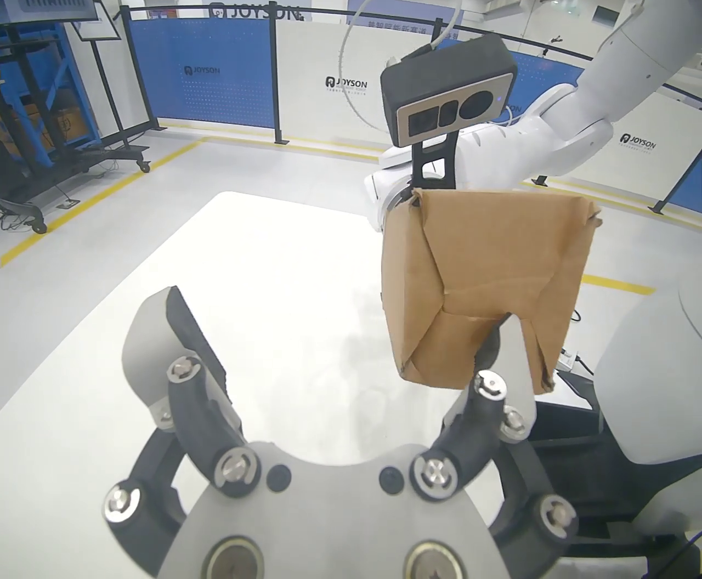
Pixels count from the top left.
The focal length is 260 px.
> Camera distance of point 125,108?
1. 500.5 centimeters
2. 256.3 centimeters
2.
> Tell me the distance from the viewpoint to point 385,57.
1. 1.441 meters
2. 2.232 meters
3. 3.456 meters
2.
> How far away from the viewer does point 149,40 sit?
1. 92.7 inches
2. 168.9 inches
1.
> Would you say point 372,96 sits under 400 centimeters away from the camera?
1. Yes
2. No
1.
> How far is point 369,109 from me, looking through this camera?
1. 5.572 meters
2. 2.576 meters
2.
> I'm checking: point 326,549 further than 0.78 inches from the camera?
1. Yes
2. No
1.
